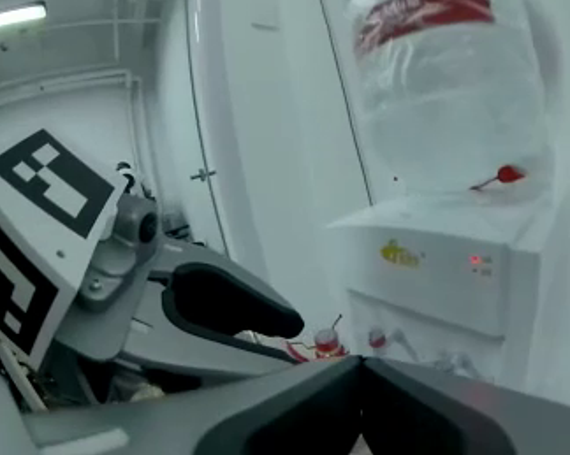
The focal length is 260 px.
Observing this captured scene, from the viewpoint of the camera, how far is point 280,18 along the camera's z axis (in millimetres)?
784

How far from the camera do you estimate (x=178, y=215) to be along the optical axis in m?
3.18

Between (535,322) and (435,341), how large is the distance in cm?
16.1

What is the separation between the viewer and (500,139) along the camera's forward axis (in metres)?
0.22

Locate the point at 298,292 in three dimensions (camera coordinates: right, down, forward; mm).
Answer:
(41, 224, 914)

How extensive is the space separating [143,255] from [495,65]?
341 mm

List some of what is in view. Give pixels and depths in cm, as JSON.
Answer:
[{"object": "dispenser", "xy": [451, 264], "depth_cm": 22.5}]

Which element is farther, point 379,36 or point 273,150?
point 273,150

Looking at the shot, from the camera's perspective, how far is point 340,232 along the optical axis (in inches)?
14.68

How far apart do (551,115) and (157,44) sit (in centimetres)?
385.6

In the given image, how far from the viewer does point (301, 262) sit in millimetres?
911

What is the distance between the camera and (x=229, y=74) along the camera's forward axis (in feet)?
2.49

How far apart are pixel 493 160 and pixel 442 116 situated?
8.0cm

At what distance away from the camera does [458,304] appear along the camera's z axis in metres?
0.23

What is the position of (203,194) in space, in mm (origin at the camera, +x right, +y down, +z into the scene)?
(-612, -245, 2032)

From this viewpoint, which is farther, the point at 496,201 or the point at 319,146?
the point at 319,146

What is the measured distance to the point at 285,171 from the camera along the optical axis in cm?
86.1

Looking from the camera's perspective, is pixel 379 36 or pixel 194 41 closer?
pixel 379 36
